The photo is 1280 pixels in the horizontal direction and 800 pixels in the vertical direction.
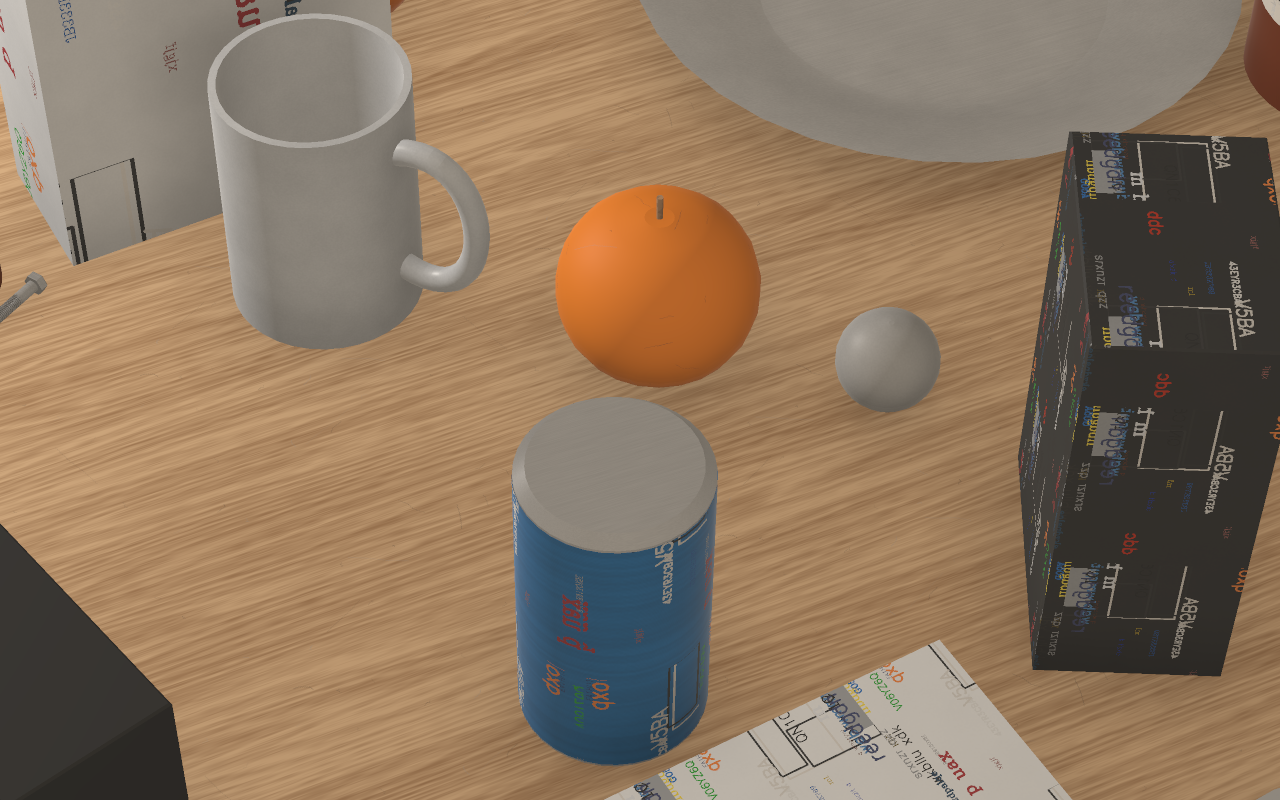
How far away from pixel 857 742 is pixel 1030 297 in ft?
0.822

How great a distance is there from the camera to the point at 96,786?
909 mm

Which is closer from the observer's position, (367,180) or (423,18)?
(367,180)

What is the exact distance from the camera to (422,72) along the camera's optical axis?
1.257 m

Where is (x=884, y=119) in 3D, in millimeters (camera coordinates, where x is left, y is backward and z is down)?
(-101, -1224, -116)

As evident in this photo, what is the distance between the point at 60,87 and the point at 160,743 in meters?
0.302

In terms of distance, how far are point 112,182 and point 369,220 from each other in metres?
0.118

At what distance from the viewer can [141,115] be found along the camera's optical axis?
113.9cm

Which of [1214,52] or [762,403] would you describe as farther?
[1214,52]

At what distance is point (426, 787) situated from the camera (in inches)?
39.60

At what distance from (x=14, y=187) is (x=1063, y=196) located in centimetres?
44.8

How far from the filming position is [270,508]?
109.0 cm

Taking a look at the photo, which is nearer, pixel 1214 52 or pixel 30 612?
pixel 30 612

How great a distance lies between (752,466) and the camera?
3.631 ft

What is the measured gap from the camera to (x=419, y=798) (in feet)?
3.290

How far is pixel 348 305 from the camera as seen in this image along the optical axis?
1130mm

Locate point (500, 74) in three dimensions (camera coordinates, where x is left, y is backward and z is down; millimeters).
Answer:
(59, -1257, -138)

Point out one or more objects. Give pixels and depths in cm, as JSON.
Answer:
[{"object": "ball", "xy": [887, 359], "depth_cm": 109.8}, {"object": "can", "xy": [613, 578], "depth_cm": 93.4}]
